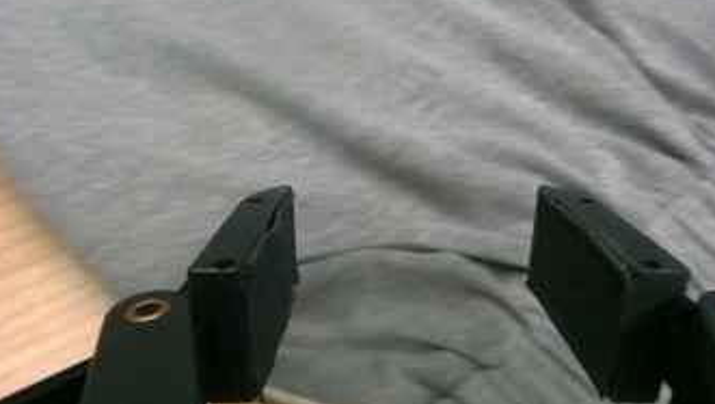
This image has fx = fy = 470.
How far does the camera sit from the point at column 489, row 398?
Looks like 9.7 cm.
I need to know which of the point at column 463, row 234 and the point at column 379, row 329 is farther from the camera.
The point at column 463, row 234, I'd say.
Identify whichever of the point at column 165, row 325 and the point at column 156, row 143 lies farther from the camera.
The point at column 156, row 143 is the more distant one.
depth check: the point at column 618, row 111 beyond the point at column 279, row 271? Reply YES or NO.
YES
